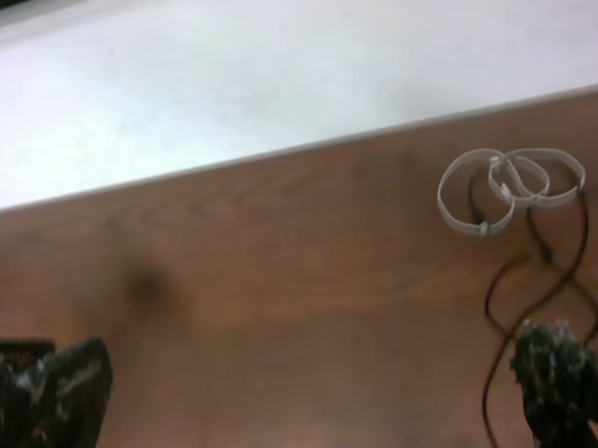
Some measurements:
How far is the spot at pixel x=385, y=286 from me, looking through this camera? Give it in centimeters. Format: JSON
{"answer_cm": 62.6}
Report the point-to-point distance between the spot at pixel x=298, y=103 and the spot at pixel x=548, y=29. Give it in centimeters. Format: JSON
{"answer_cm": 41.7}
Depth of the spot at pixel x=298, y=103 from the viewer? Give it in centimeters. Format: JSON
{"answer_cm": 73.5}
